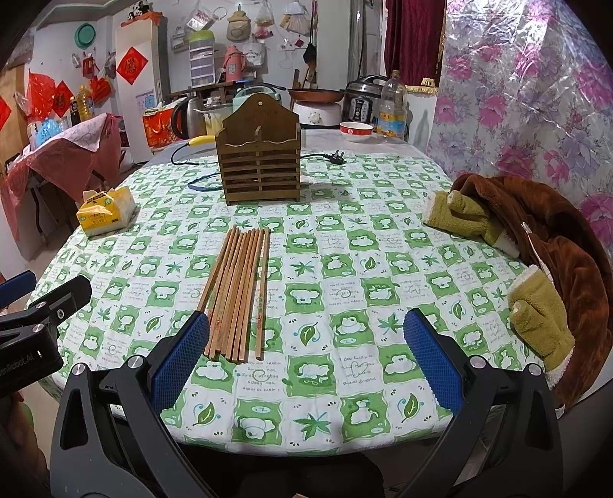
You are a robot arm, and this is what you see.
- the spot at 421,305 depth from viewpoint (centimetres): 25.5
- farther from viewpoint the spot at 353,139 vs the spot at 308,212: spot at 353,139
- the spot at 148,253 depth estimate (centimetres): 32.0
- more remote of the spot at 331,116 and the spot at 318,284: spot at 331,116
- depth at the spot at 186,428 (centimetres): 14.3
